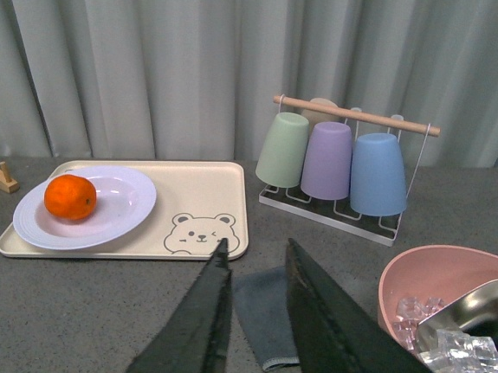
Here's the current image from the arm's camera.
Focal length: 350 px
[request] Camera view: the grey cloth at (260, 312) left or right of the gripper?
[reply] right
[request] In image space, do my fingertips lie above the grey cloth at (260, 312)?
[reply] yes
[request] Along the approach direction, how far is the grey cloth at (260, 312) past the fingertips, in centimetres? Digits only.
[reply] 19.9
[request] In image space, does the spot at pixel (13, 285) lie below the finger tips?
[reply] yes
